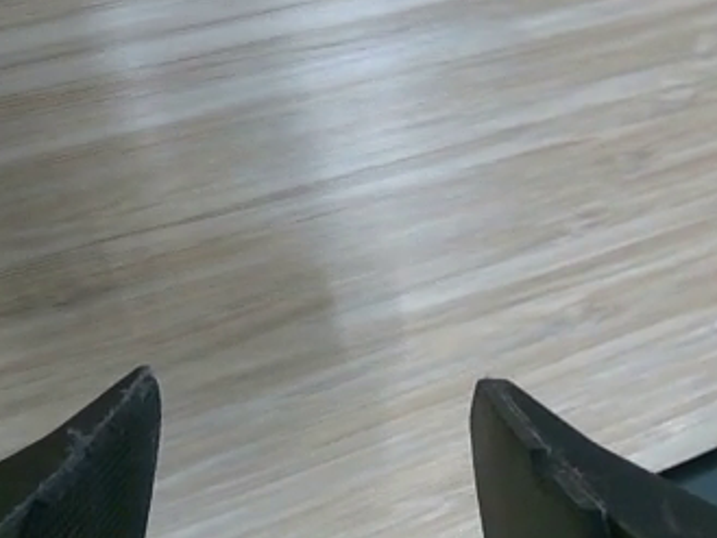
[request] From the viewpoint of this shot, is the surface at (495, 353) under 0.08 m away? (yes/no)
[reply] no
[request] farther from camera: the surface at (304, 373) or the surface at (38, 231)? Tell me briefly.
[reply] The farther one is the surface at (304, 373).
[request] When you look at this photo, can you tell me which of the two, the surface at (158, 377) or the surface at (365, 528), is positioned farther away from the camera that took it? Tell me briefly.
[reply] The surface at (365, 528) is deeper.
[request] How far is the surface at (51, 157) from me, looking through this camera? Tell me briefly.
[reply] It's 0.146 m away.
